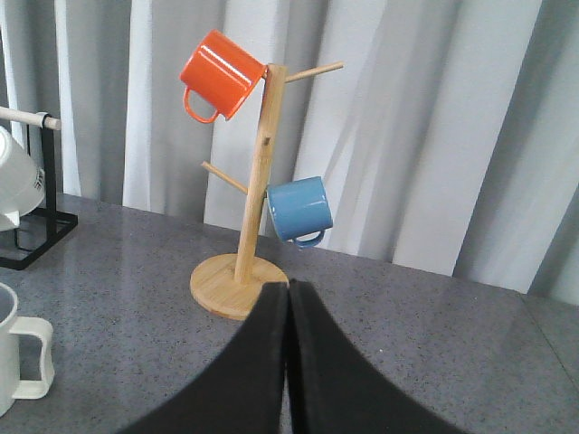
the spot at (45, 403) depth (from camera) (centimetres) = 39
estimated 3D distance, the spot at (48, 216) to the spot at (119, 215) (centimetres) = 11
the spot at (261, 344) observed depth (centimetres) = 8
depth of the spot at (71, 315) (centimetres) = 49
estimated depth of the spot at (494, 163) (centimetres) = 63
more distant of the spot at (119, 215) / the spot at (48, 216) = spot at (119, 215)
